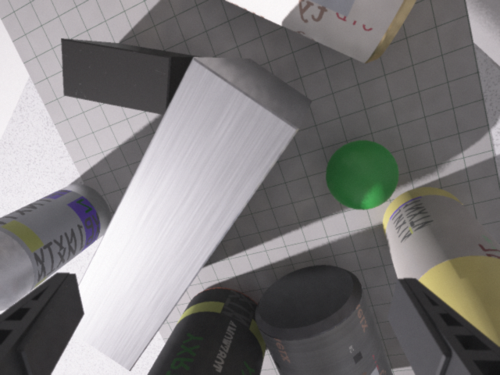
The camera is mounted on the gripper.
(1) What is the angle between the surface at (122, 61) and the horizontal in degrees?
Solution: 0
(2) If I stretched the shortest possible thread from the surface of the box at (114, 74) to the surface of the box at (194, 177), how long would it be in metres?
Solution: 0.014
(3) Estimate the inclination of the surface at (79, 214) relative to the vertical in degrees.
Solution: 0
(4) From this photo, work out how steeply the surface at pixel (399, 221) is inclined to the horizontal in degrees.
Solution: 90
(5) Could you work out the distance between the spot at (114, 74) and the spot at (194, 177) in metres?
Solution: 0.088
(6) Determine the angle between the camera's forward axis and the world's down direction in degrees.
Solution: 23
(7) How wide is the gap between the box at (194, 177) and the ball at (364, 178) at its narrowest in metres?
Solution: 0.029
